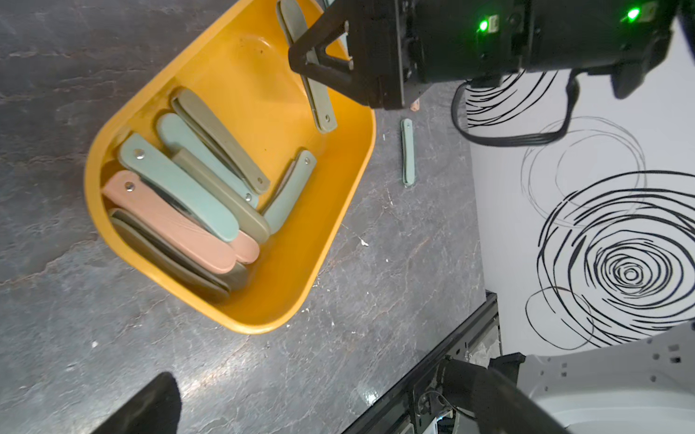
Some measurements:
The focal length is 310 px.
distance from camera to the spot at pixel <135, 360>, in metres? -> Somewhere near 0.21 metres.
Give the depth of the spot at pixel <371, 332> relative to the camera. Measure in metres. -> That's 0.41 metres.
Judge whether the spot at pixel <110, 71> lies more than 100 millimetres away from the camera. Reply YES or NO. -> YES.
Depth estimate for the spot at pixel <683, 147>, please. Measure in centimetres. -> The camera is 55 centimetres from the spot at pixel <683, 147>.
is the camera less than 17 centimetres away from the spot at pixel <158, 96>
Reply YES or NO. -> NO.
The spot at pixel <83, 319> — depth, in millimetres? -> Its depth is about 185 millimetres.
